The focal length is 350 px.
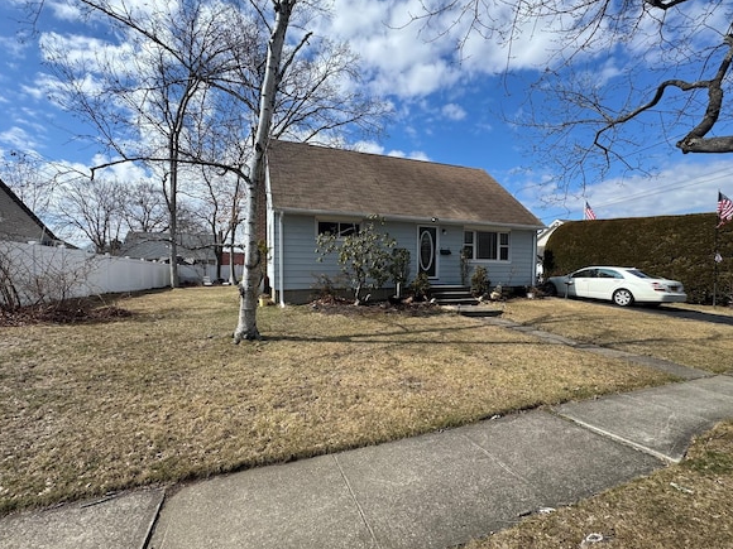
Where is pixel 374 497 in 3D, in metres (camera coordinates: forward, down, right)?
(2.32, 1.53, 0.05)

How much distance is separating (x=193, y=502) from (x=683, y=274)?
18688 mm

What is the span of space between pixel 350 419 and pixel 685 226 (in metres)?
17.6

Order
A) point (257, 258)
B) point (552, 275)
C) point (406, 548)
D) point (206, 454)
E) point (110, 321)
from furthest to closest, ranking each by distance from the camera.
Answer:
point (552, 275) → point (110, 321) → point (257, 258) → point (206, 454) → point (406, 548)

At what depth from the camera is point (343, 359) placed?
18.2 ft

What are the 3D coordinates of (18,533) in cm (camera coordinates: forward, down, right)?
(205, 156, -209)

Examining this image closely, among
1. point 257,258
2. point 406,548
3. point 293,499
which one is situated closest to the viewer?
point 406,548

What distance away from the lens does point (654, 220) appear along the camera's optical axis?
15.3m

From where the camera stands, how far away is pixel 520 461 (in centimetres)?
278

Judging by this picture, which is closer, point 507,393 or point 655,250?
point 507,393

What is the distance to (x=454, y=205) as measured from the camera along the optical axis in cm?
1343

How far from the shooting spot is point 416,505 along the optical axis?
2249 mm

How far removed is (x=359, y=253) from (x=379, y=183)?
438cm

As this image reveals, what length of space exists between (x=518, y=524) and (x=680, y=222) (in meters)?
17.8

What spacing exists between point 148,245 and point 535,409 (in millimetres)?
51622

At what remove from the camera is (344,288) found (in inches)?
430

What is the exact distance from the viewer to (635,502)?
2.23m

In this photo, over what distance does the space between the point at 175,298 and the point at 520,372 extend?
13.6 m

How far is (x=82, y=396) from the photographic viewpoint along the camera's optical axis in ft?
12.9

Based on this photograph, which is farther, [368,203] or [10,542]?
[368,203]

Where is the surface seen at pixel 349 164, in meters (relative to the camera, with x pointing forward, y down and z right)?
(13.68, -4.27, -0.68)

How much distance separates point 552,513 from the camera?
2151mm

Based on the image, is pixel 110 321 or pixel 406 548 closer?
pixel 406 548
